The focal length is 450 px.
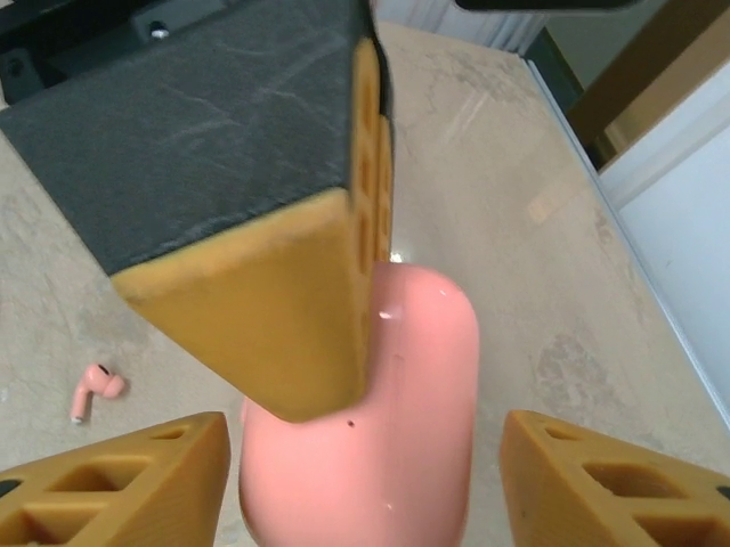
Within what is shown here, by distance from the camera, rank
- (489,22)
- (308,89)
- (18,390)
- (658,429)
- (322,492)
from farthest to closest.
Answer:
1. (489,22)
2. (658,429)
3. (18,390)
4. (322,492)
5. (308,89)

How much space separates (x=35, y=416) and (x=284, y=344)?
0.253 meters

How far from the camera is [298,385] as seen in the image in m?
0.072

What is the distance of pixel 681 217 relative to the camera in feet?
1.819

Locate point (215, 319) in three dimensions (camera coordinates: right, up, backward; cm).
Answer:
(-2.1, -0.6, -6.1)

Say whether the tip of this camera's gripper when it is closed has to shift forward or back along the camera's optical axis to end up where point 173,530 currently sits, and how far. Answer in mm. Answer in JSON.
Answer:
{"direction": "back", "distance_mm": 23}

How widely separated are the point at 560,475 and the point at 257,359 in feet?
0.163

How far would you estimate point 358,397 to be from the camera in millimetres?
79

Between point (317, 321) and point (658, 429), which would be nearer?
point (317, 321)

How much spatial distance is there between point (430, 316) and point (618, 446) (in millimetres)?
39

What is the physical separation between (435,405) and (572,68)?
299.3 centimetres

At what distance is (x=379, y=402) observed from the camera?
8.1cm

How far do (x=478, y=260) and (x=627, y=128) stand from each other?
0.381m

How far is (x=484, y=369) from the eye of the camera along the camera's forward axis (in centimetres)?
35.9

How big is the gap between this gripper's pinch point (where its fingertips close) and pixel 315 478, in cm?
1.6

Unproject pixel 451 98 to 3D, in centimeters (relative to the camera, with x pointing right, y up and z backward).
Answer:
(10.4, 21.4, -54.6)

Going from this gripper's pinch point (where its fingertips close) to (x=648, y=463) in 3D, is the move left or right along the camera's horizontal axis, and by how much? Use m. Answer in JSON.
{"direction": "right", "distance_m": 0.044}

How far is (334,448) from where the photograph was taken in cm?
8.1

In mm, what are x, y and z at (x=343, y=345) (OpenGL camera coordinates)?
(-4, -11, -70)

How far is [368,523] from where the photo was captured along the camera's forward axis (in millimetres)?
80

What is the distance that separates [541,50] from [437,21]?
2.356 metres

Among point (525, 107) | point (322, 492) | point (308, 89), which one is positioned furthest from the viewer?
point (525, 107)

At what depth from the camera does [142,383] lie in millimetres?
268

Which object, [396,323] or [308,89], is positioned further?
[396,323]

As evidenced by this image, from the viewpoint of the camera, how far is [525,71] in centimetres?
65.7

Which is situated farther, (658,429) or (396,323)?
(658,429)

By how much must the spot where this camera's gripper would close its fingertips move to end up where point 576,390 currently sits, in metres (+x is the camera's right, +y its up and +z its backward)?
(0.179, -0.066, -0.287)
